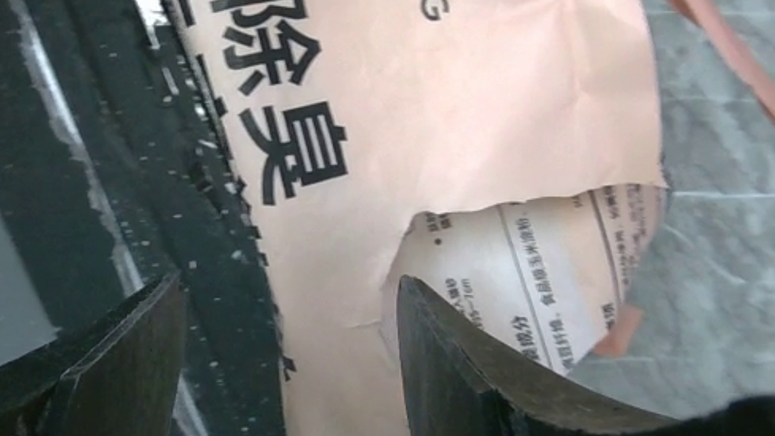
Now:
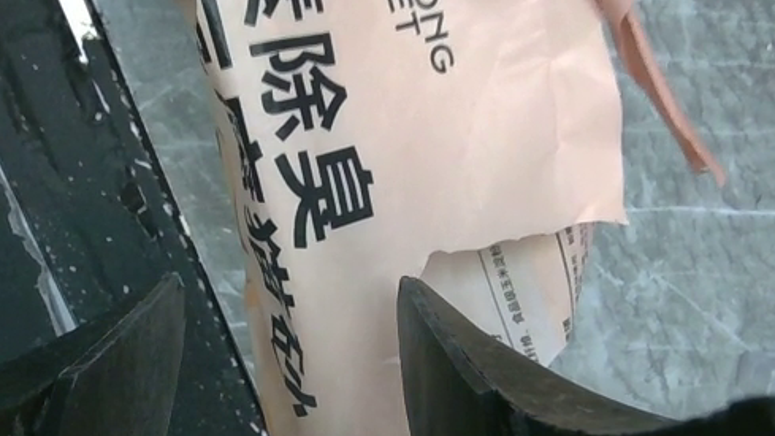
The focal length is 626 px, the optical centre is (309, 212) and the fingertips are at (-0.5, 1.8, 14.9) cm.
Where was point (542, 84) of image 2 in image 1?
[554, 27]
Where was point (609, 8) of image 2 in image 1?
out of view
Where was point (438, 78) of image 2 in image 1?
[429, 26]
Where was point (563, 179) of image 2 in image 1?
[584, 136]
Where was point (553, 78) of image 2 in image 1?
[568, 19]
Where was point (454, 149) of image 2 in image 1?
[447, 103]
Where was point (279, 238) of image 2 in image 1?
[249, 195]
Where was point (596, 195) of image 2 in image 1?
[626, 153]
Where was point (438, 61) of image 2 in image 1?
[429, 8]
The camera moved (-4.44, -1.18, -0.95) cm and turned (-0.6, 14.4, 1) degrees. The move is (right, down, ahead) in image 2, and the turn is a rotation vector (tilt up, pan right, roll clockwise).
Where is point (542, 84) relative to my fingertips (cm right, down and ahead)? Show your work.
Same point in image 1: (554, 27)
Lens distortion: small
Corrected for the turn = (554, 27) rotated by (0.6, -14.4, -1) degrees = (383, 29)
Parallax in x = 383 − 542 = -159 px
Pixels from centre = 383 − 309 = 74 px
Depth = (focal length × move right − pixels from centre × move ahead) ÷ parallax = (626 × (-4.44) − 74 × (-0.95)) ÷ (-159) = (-2779.44 − (-70.3)) ÷ (-159) = -2709.14 ÷ (-159) = 17.0 cm
Right of the camera = (x − centre x) × depth ÷ focal length = (542 − 309) × 17.0 ÷ 626 = 6.3 cm
Down from the camera = (y − centre y) × depth ÷ focal length = (84 − 212) × 17.0 ÷ 626 = -3.5 cm
From the fingertips = (right, down, depth) − fingertips = (6.3, -3.5, 17.0) − (-0.5, 1.8, 14.9) = (6.8, -5.3, 2.1) cm
Between the fingers? no
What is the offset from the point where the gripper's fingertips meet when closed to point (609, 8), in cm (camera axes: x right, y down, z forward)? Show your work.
Same point in image 1: out of view, so can't triangulate
Depth by eye ≈ 16.7 cm
Right of the camera = (x − centre x) × depth ÷ focal length = (609 − 309) × 16.7 ÷ 626 = 8.0 cm
Down from the camera = (y − centre y) × depth ÷ focal length = (8 − 212) × 16.7 ÷ 626 = -5.4 cm
From the fingertips = (right, down, depth) − fingertips = (8.0, -5.4, 16.7) − (-0.5, 1.8, 14.9) = (8.5, -7.2, 1.8) cm
Between the fingers? no
